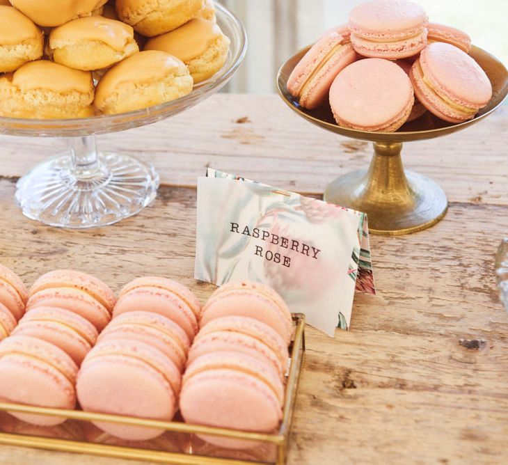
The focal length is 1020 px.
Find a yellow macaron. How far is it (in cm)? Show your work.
Pixel: (143, 83)
Opposite edges: (95, 97), (188, 69)
Size in pixels = sqrt((188 - 95)^2 + (97 - 69)^2) = 97 px
Physical size: about 5.3 cm
Distance = focal length * physical size / size in pixels = 1020 * 5.3 / 97 = 55.7 cm
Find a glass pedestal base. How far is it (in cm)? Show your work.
Pixel: (87, 190)
Opposite edges: (16, 198), (158, 183)
Size in pixels = sqrt((158 - 16)^2 + (198 - 183)^2) = 143 px
Physical size: about 9.3 cm
Distance = focal length * physical size / size in pixels = 1020 * 9.3 / 143 = 66.3 cm
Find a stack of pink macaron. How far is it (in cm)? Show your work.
Pixel: (238, 362)
Opposite edges: (221, 445), (255, 282)
Size in pixels = sqrt((255 - 221)^2 + (445 - 282)^2) = 167 px
Physical size: about 7.1 cm
Distance = focal length * physical size / size in pixels = 1020 * 7.1 / 167 = 43.4 cm
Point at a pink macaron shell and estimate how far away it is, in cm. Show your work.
Pixel: (229, 404)
Opposite edges: (181, 393), (281, 416)
Size in pixels = sqrt((281 - 181)^2 + (416 - 393)^2) = 103 px
Physical size: about 4.3 cm
Distance = focal length * physical size / size in pixels = 1020 * 4.3 / 103 = 42.6 cm
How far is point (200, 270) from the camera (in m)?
0.569
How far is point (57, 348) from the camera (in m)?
0.445
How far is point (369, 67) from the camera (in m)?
0.570
